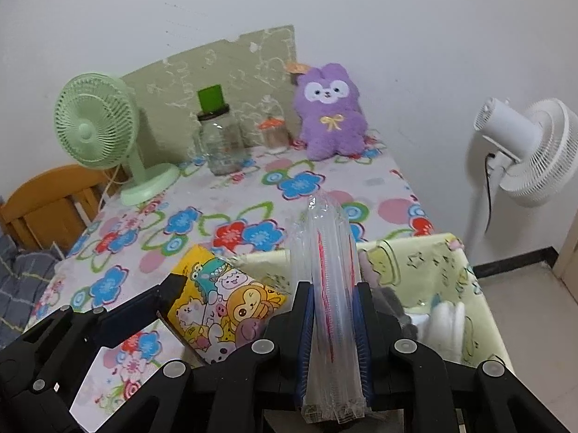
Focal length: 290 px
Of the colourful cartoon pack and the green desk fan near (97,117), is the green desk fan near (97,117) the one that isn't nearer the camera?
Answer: yes
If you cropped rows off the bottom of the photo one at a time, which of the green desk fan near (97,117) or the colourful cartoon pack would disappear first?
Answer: the colourful cartoon pack
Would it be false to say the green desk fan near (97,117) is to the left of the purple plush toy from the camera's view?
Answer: no
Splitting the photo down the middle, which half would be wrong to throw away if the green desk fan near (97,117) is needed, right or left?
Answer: left
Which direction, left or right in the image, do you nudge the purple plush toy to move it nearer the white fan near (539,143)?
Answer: right
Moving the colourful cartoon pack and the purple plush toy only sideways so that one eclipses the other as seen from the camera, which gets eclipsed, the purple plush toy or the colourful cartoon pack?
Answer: the purple plush toy
